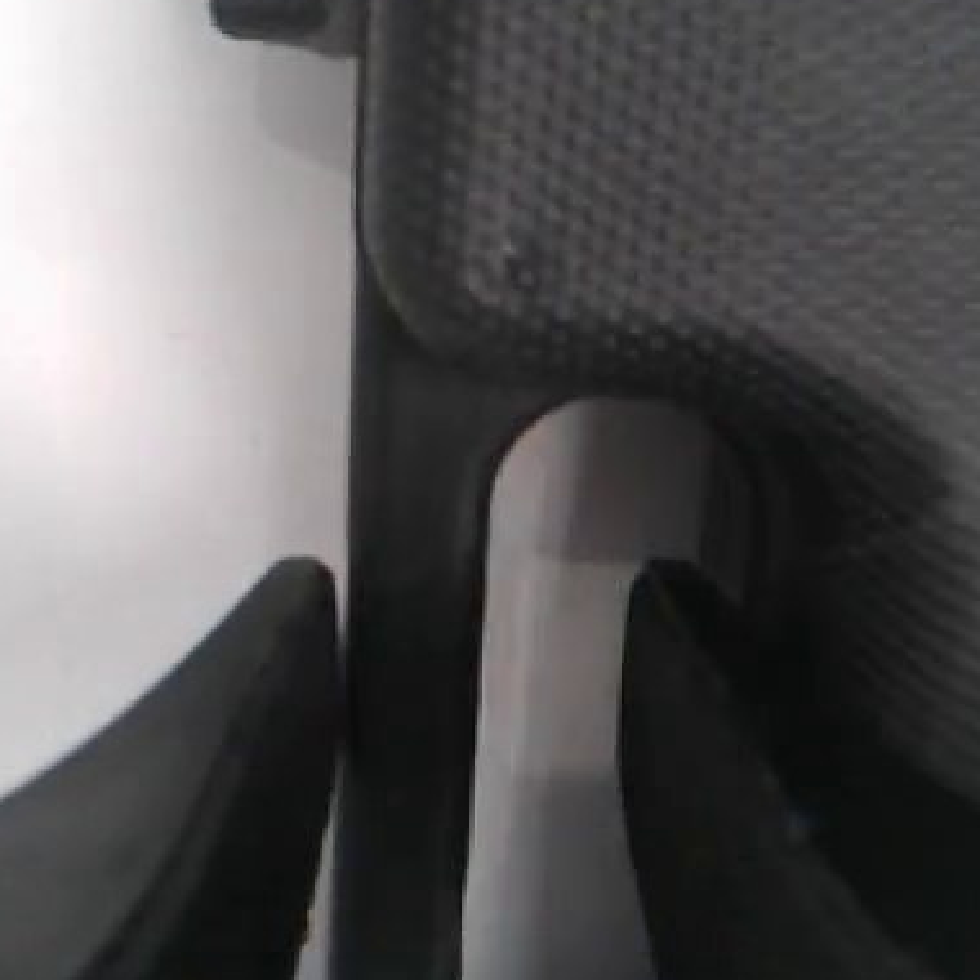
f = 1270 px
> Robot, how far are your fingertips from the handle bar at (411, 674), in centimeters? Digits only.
1.1
